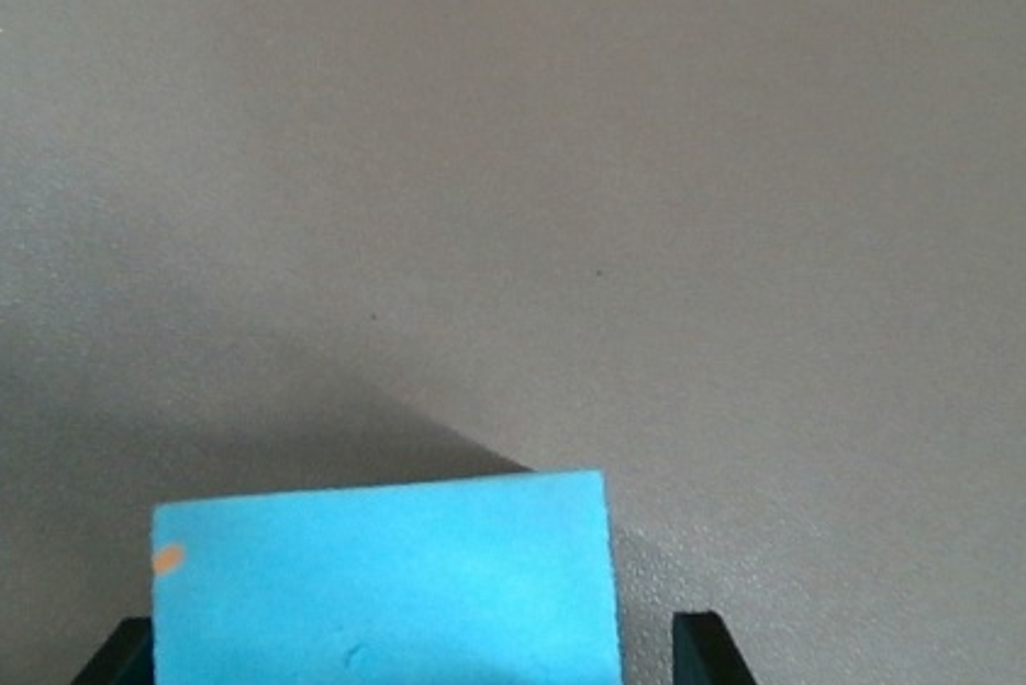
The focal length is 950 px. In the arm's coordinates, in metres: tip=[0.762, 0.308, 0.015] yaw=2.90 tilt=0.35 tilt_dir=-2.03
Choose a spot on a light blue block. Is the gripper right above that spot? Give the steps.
Light blue block: at (391, 659)
Spot straight below the gripper: (423, 634)
Offset right in the picture ≈ -0.005 m
Offset up in the picture ≈ 0.002 m
Picture right, in the arm's axes = (cos(yaw), sin(yaw)) = (cos(2.90), sin(2.90)) = (-0.971, 0.239)
Picture up, in the arm's axes = (-sin(yaw), cos(yaw)) = (-0.239, -0.971)
Move = offset right × picture right + offset up × picture up = -0.005 × (-0.971, 0.239) + 0.002 × (-0.239, -0.971) = (0.004, -0.003) m
Goal = tip + move = (0.762, 0.308) + (0.004, -0.003) = (0.766, 0.305) m
Distance to move = √(0.004² + (-0.003)²) = 0.005 m
Lined up (within 0.02 m)? 0.005 < 0.02, so yes
